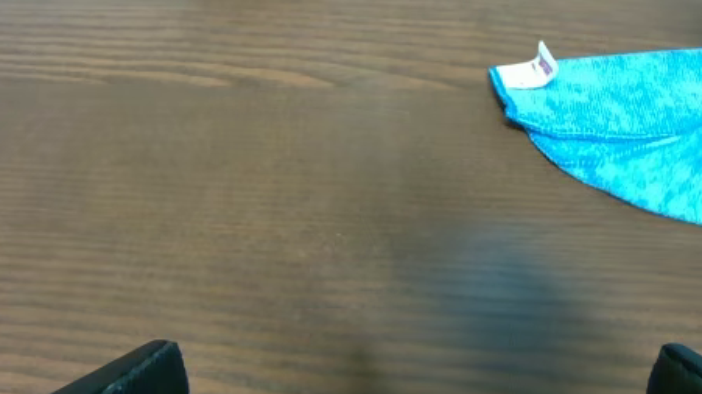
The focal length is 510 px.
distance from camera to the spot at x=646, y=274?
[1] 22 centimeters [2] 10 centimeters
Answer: 1
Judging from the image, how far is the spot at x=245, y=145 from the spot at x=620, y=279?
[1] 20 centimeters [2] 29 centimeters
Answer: 1
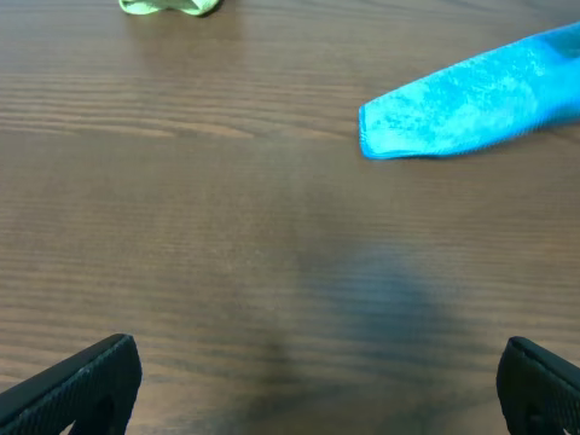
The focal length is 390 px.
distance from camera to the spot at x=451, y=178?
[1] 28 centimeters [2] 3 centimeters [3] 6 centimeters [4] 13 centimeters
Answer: 1
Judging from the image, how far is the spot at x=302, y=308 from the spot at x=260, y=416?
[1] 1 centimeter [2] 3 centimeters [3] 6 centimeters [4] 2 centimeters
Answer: 3
